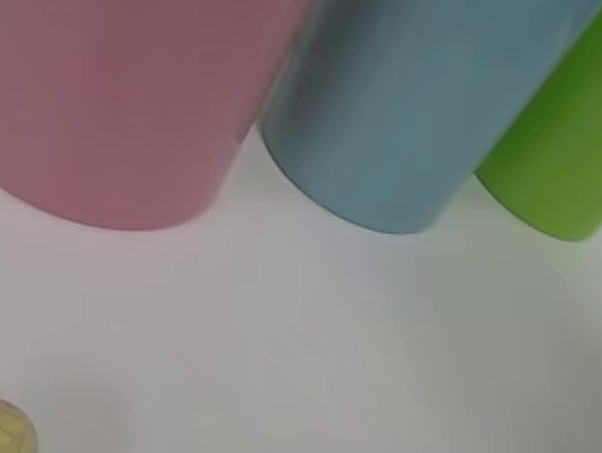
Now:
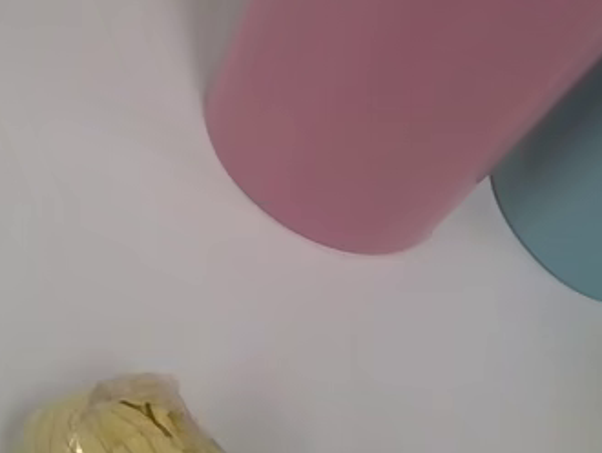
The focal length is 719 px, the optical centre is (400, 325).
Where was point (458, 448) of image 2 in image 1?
[276, 381]
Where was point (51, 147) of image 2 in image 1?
out of view
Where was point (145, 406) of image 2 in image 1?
out of view
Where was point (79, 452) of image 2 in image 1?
out of view
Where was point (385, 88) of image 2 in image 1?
[114, 53]
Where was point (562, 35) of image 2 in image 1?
out of view
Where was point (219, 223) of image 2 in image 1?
out of view
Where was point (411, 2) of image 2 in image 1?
out of view
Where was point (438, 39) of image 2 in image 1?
out of view
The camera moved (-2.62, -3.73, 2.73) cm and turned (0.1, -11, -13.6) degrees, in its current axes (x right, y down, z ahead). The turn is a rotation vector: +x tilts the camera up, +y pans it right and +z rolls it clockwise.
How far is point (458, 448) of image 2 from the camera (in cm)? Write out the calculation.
Same point in image 1: (276, 381)
Lens distortion: small
Corrected for the turn = (276, 381) rotated by (-0.1, 11, 13.6) degrees = (404, 367)
Shift in y = 367 − 448 = -81 px
Pixels from centre = 367 − 325 = 42 px
Depth = (focal length × move down − pixels from centre × move ahead) ÷ shift = (719 × (-3.73) − 42 × 2.73) ÷ (-81) = (-2681.87 − 114.66) ÷ (-81) = -2796.53 ÷ (-81) = 34.5 cm
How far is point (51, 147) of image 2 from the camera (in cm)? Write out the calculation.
Same point in image 1: out of view, so can't triangulate
Depth ≈ 31.8 cm
